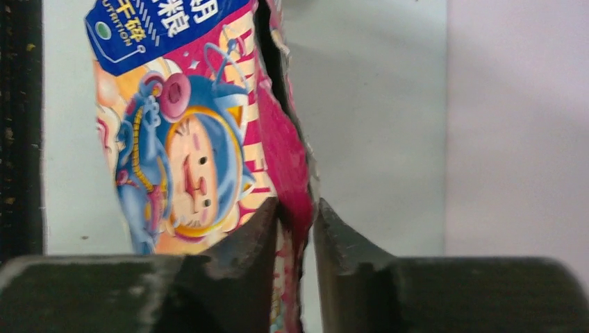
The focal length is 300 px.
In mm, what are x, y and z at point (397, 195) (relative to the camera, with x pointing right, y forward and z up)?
(202, 598, -56)

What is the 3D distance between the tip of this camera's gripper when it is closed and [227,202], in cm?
5.1

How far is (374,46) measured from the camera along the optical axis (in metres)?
0.557

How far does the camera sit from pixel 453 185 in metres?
0.662

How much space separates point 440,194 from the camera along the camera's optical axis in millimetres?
671

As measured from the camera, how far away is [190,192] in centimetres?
19.9

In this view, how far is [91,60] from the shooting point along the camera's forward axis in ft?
1.099

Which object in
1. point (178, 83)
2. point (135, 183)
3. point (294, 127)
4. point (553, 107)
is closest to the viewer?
point (294, 127)

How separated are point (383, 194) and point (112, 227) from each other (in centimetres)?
44.8

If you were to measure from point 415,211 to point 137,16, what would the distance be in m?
0.590

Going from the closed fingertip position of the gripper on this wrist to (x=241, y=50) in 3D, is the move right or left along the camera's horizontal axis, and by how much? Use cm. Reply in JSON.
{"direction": "left", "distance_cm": 3.0}

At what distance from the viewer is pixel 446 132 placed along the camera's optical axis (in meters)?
0.675

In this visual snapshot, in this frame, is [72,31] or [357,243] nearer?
[357,243]

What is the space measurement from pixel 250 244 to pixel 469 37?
72.8 centimetres

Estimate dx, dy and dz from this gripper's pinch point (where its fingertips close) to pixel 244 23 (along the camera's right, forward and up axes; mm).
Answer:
(-28, 12, 95)

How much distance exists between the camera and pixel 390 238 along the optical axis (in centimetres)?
59.0

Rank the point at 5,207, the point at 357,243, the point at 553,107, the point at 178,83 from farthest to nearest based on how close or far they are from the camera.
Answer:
the point at 553,107 > the point at 5,207 > the point at 178,83 > the point at 357,243

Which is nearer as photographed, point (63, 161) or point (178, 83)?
point (178, 83)

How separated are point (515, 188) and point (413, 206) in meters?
0.185

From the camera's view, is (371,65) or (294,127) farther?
(371,65)

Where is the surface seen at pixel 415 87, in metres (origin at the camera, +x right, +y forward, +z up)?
(0.244, 0.616, 0.167)

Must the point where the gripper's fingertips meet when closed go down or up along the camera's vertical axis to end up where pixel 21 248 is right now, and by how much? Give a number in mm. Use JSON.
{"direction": "down", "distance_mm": 67}

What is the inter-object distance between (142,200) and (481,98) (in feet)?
2.133

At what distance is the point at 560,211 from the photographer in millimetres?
505

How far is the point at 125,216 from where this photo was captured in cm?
24.5

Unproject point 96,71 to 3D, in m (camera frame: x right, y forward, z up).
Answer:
(-0.155, 0.228, 0.075)

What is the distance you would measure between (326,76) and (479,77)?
350 mm
